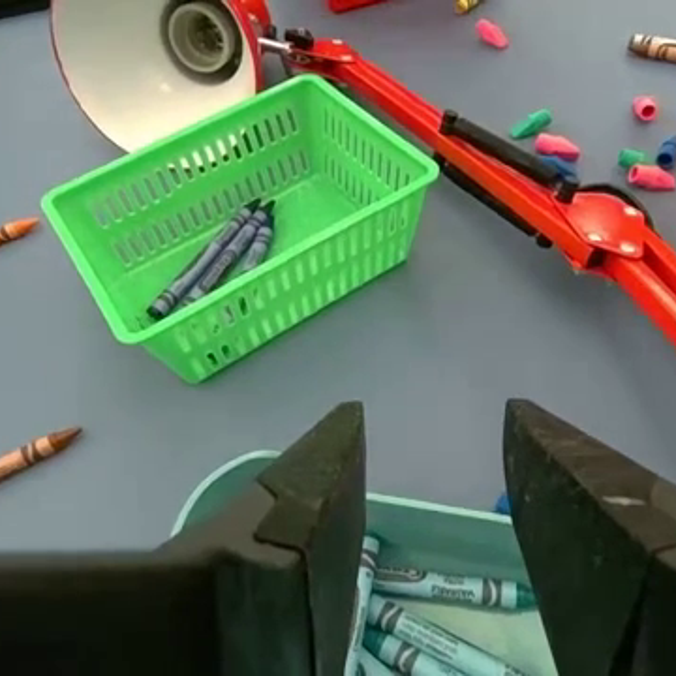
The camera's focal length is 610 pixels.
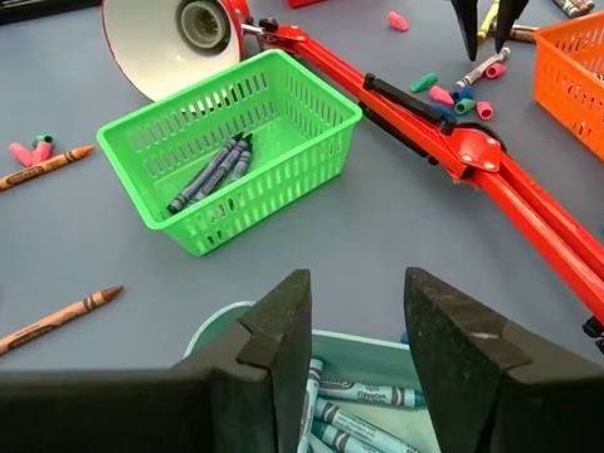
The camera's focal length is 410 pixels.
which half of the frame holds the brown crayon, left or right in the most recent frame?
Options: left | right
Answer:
left
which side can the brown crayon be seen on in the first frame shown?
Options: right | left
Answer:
left
